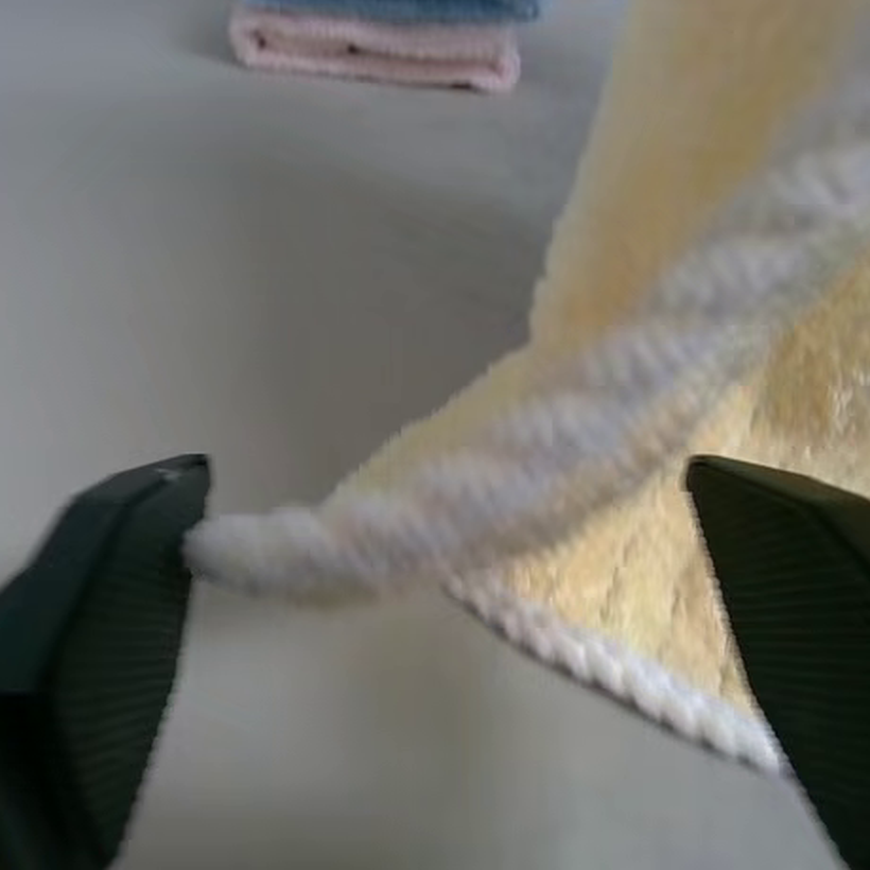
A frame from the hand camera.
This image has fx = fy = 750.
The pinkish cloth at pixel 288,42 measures 26 mm across.
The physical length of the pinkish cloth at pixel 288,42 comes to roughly 141 mm.
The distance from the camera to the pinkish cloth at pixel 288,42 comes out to 354 mm.
